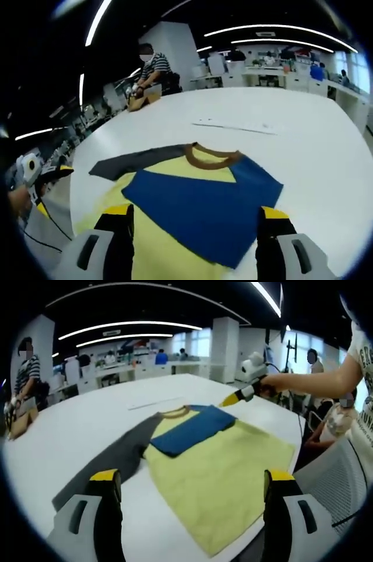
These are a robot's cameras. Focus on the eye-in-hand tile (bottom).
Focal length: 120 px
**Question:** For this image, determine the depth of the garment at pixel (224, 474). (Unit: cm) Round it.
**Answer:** 23

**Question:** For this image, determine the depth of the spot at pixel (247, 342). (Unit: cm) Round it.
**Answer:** 396

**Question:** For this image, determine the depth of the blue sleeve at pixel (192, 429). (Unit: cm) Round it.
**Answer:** 37

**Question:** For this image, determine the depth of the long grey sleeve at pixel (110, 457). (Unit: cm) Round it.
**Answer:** 25

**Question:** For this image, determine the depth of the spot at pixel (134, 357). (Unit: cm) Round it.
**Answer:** 481

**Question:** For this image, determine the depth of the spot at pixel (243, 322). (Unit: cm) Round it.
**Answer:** 357

